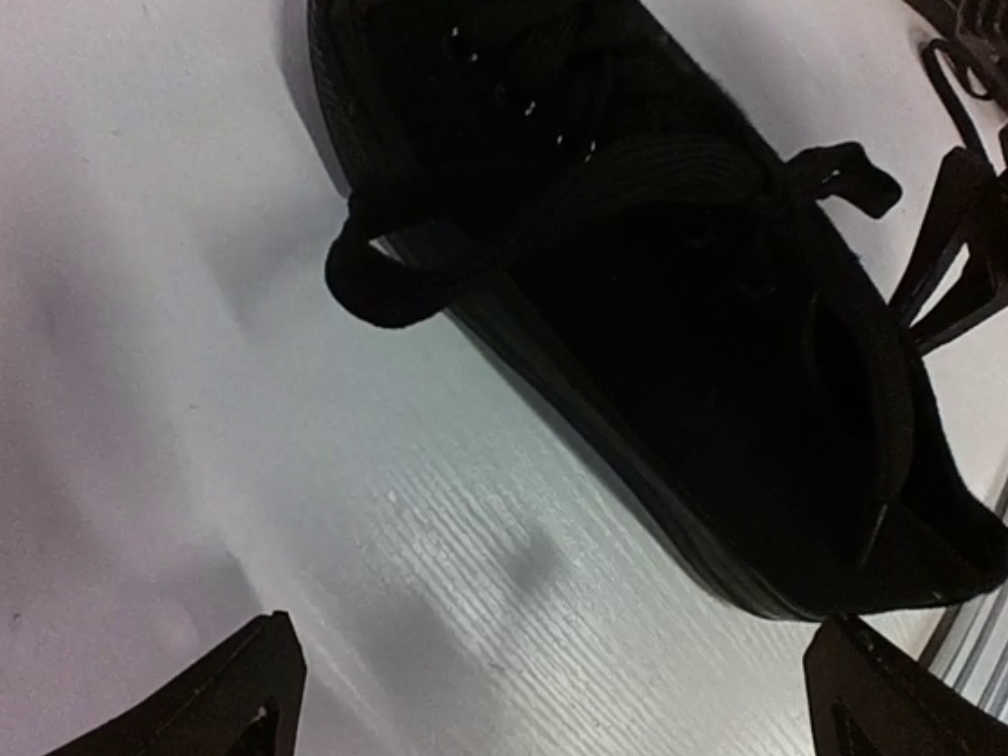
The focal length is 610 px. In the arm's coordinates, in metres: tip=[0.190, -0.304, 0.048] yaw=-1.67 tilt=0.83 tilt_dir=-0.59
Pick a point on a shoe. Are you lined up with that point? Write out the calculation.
Shoe: pixel (475, 27)
Going straight down, the gripper lands at: (472, 609)
Gap right in the image ≈ -0.020 m
Gap up in the image ≈ 0.123 m
Image right, in the arm's axes = (cos(yaw), sin(yaw)) = (cos(-1.67), sin(-1.67)) = (-0.099, -0.995)
Image up, in the arm's axes = (-sin(yaw), cos(yaw)) = (0.995, -0.099)
Move = gap right · image right + gap up · image up = -0.020 · (-0.099, -0.995) + 0.123 · (0.995, -0.099) = (0.124, 0.008) m
Target = tip + move = (0.190, -0.304) + (0.124, 0.008) = (0.314, -0.296) m
Distance to move = √(0.124² + 0.008²) = 0.124 m
Lined up (within 0.02 m)? 0.124 ≥ 0.02, so no
